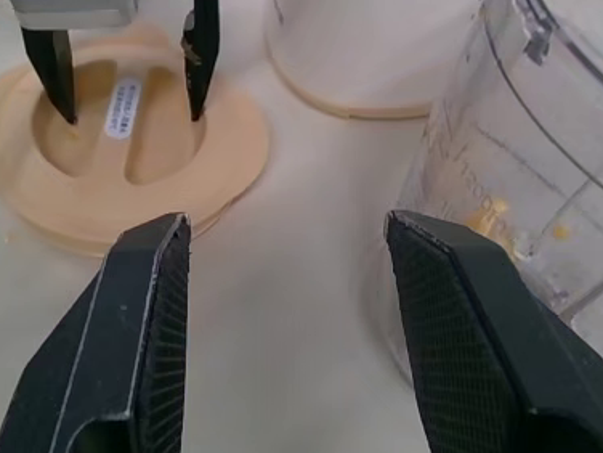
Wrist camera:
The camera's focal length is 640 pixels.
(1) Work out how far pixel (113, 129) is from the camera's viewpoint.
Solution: 28.9 cm.
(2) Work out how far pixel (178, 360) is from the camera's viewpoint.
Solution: 7.8 cm.
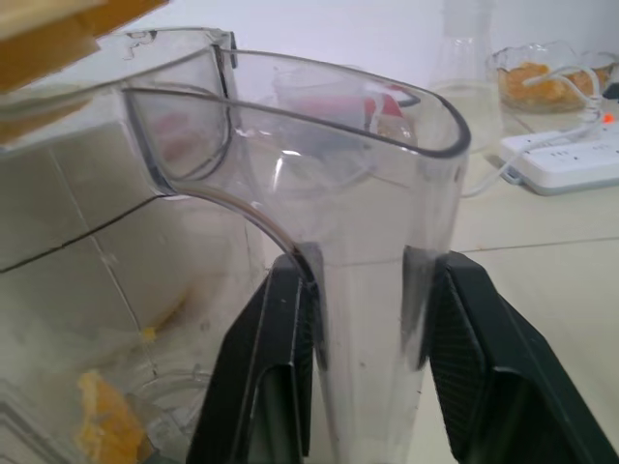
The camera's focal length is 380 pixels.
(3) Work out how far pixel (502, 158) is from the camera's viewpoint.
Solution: 37.6 cm.
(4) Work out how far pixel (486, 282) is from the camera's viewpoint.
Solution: 7.4 cm.
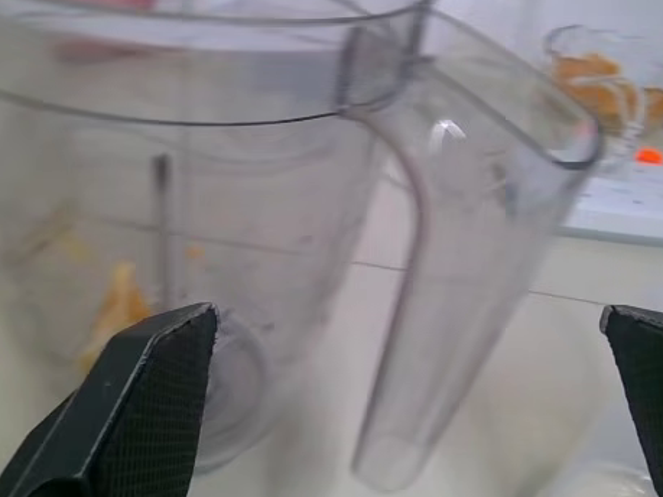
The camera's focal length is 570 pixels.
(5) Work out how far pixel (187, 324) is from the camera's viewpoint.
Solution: 8.3 cm.
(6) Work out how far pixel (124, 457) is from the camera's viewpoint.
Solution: 6.0 cm.
